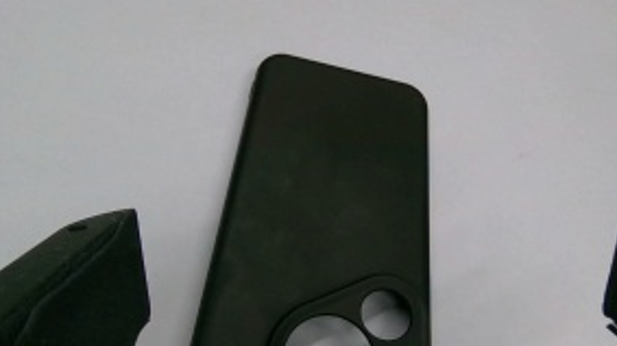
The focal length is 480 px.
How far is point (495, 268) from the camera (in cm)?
19.4
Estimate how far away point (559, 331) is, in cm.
18.8
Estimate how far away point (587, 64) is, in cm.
27.8
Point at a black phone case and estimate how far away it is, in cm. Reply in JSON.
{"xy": [321, 242], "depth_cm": 16.9}
